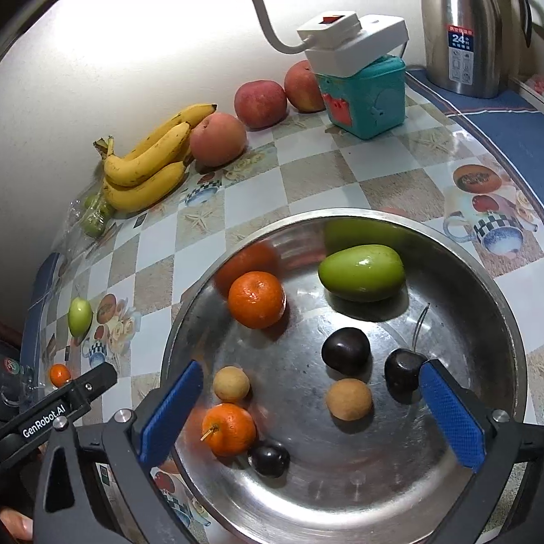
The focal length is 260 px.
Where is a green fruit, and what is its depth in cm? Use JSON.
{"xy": [360, 273], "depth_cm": 15.1}
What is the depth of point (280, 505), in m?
0.131
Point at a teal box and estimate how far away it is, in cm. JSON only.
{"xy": [365, 103], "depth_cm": 20.0}
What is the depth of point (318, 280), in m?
0.192
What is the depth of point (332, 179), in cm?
22.8
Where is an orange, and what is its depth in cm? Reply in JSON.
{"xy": [255, 301], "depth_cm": 16.4}
